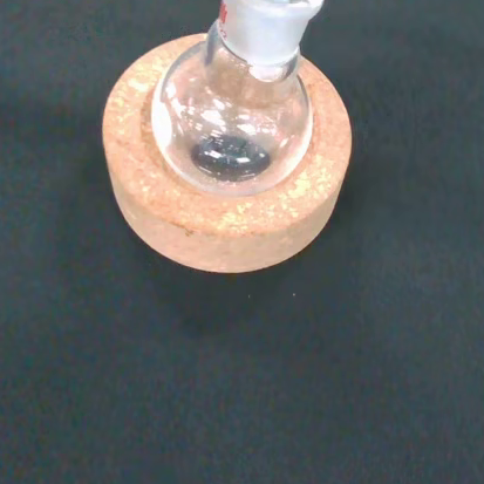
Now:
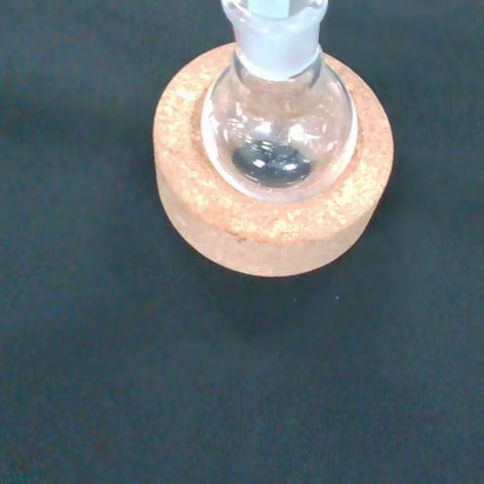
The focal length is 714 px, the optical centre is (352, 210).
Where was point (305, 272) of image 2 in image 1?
[260, 268]
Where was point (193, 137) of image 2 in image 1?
[144, 129]
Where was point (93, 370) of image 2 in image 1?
[34, 366]
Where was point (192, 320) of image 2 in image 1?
[141, 316]
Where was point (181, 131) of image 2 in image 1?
[130, 123]
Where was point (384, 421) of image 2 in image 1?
[338, 422]
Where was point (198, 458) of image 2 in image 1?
[140, 458]
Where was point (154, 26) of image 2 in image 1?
[116, 21]
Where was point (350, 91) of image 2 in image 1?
[309, 85]
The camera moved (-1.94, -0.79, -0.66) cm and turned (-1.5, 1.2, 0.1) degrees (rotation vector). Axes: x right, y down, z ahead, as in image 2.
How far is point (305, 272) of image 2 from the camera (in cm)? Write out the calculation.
Match in image 1: (260, 268)
Lens distortion: small
Without the rotation = (260, 268) rotated by (1.5, -1.2, -0.1) degrees = (245, 250)
Disparity in x = 245 − 305 = -60 px
Pixels from centre = 245 − 352 = -107 px
Depth = (focal length × move right − pixels from centre × move ahead) / disparity = (714 × (-1.94) − (-107) × (-0.66)) / (-60) = (-1385.16 − 70.62) / (-60) = -1455.78 / (-60) = 24.3 cm
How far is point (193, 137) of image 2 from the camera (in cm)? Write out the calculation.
Match in image 1: (144, 129)
Lens distortion: small
Without the rotation = (144, 129) rotated by (1.5, -1.2, -0.1) degrees = (127, 110)
Disparity in x = 127 − 193 = -66 px
Pixels from centre = 127 − 352 = -225 px
Depth = (focal length × move right − pixels from centre × move ahead) / disparity = (714 × (-1.94) − (-225) × (-0.66)) / (-66) = (-1385.16 − 148.5) / (-66) = -1533.66 / (-66) = 23.2 cm
